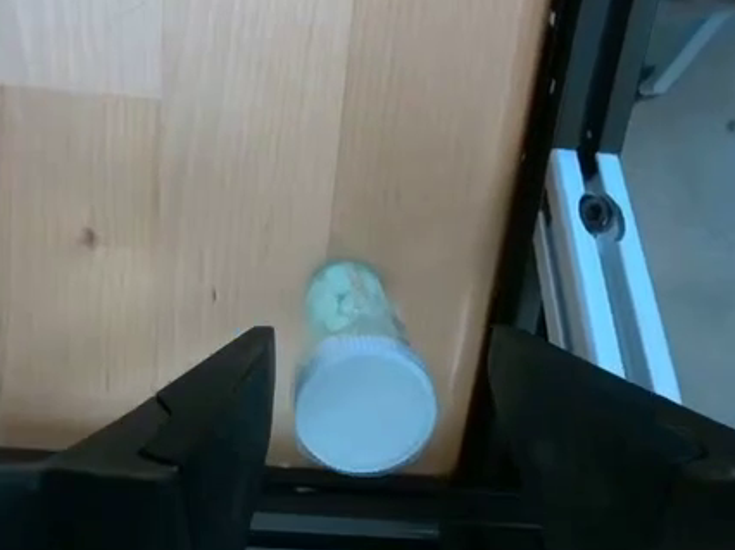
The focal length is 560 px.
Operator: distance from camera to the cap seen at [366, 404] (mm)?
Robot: 101 mm
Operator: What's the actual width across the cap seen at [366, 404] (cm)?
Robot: 2.5 cm
